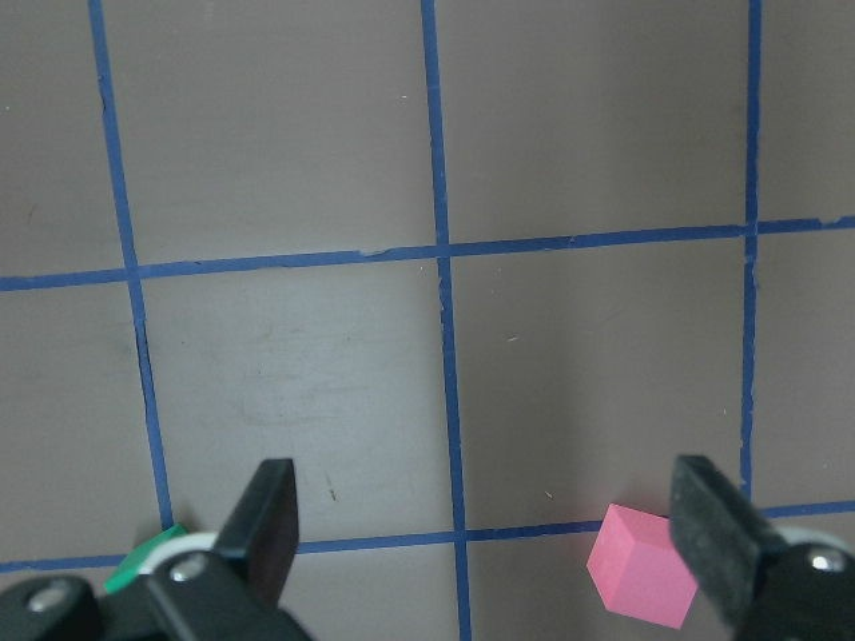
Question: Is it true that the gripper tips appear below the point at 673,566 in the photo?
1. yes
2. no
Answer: 2

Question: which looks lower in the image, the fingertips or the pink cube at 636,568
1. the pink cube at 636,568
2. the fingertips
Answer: 1

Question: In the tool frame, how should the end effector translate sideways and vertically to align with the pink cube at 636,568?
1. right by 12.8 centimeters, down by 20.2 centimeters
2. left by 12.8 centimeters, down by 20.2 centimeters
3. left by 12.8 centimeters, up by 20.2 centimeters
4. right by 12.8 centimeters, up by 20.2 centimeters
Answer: 1

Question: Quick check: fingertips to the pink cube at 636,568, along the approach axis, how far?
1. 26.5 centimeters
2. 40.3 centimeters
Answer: 1

